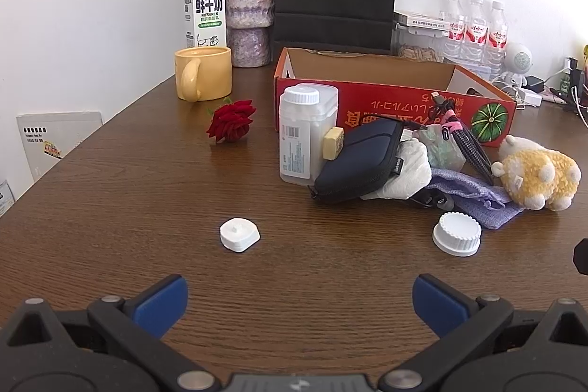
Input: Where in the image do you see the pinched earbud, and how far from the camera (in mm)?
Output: no pinched earbud visible
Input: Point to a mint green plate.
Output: can't see any mint green plate
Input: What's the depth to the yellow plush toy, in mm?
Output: 278 millimetres
